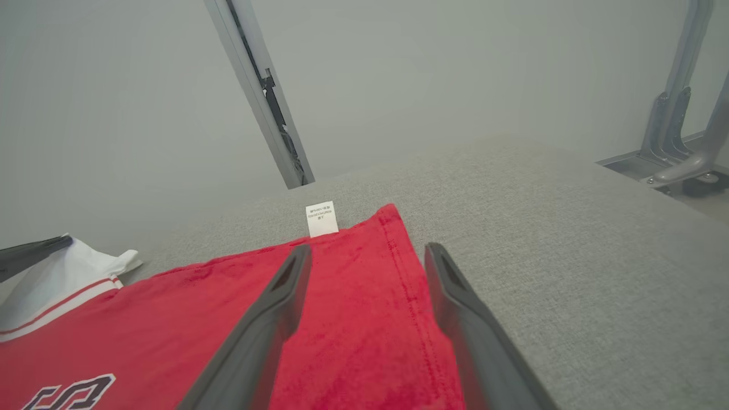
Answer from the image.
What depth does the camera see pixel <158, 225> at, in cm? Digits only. 68.0
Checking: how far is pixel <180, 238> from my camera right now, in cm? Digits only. 33.0
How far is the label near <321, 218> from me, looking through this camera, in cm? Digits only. 24.5
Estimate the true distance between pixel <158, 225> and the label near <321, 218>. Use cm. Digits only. 63.8
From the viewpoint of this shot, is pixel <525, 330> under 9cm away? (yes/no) No
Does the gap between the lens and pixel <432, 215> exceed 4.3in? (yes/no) Yes
